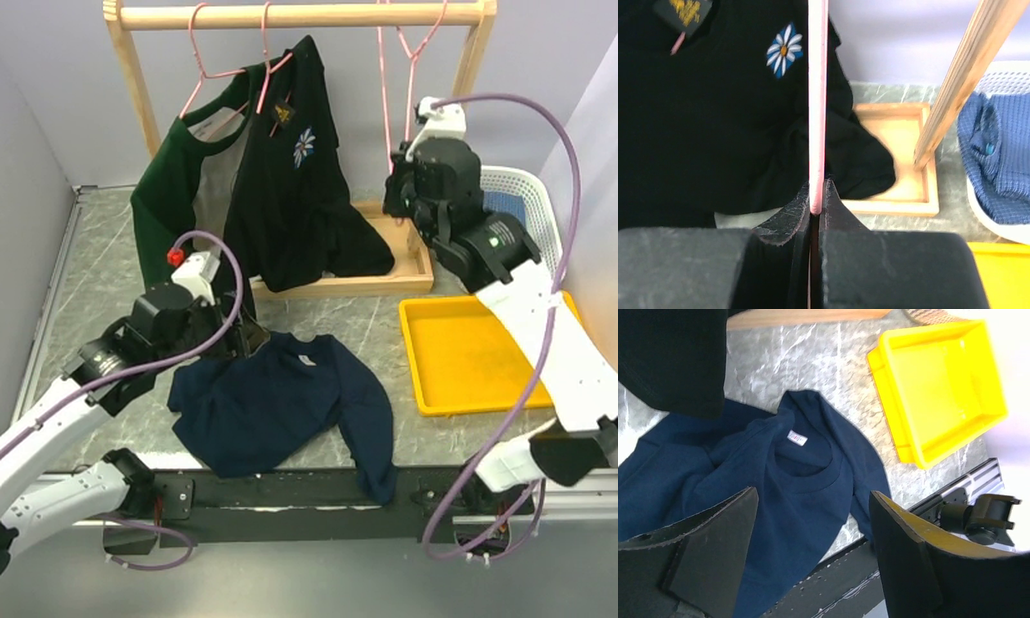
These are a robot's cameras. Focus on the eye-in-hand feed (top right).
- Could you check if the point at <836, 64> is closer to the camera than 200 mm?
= No
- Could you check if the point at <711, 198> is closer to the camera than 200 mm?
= No
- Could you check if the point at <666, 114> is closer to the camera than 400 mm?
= Yes
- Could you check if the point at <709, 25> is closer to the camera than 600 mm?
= Yes
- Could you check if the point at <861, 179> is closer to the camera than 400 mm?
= No
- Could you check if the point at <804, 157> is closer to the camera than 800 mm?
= Yes
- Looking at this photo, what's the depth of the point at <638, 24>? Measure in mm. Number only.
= 229
